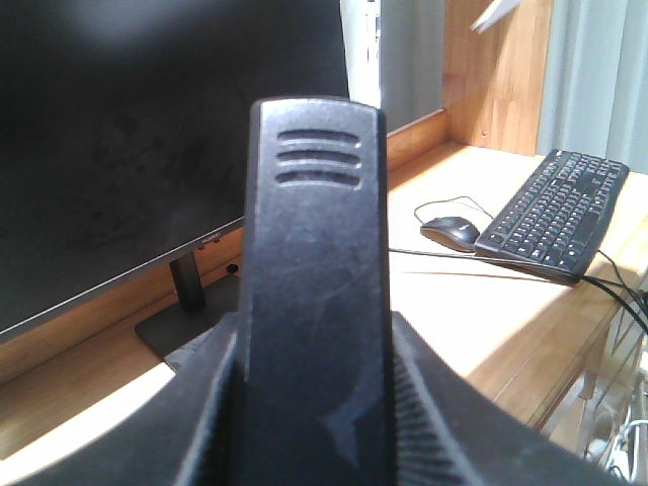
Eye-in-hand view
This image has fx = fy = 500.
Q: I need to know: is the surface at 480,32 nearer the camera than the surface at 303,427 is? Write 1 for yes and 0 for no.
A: 0
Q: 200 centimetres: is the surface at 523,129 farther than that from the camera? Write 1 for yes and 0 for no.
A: 0
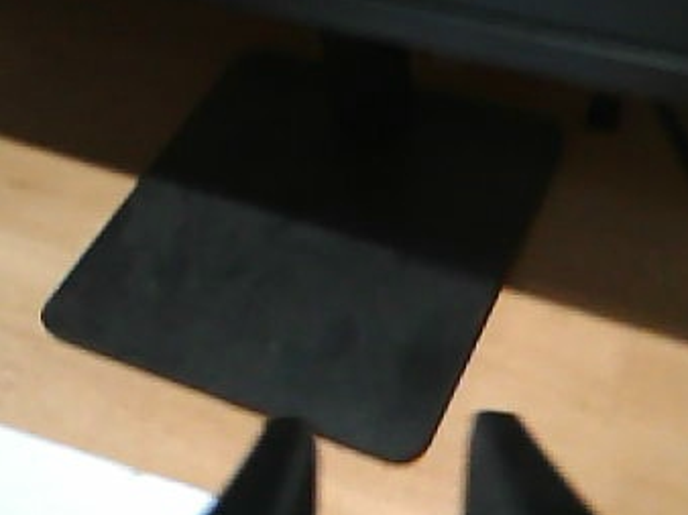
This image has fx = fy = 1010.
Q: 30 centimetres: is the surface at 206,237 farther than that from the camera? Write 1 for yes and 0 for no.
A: 1
